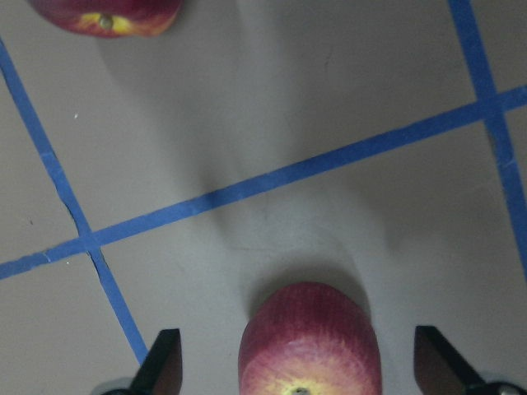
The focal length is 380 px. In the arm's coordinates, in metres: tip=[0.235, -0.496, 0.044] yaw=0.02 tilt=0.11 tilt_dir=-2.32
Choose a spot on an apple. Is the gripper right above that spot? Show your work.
Apple: pixel (310, 341)
Where the gripper would land: (295, 335)
Gap right in the picture ≈ 0.006 m
Gap up in the picture ≈ -0.001 m
Picture right, in the arm's axes = (cos(yaw), sin(yaw)) = (cos(0.02), sin(0.02)) = (1.000, 0.020)
Picture up, in the arm's axes = (-sin(yaw), cos(yaw)) = (-0.020, 1.000)
Move = gap right × picture right + gap up × picture up = 0.006 × (1.000, 0.020) + (-0.001) × (-0.020, 1.000) = (0.006, -0.001) m
New position = tip + move = (0.235, -0.496) + (0.006, -0.001) = (0.241, -0.497) m
Distance to move = √(0.006² + (-0.001)²) = 0.006 m
Lined up (within 0.02 m)? 0.006 < 0.02, so yes
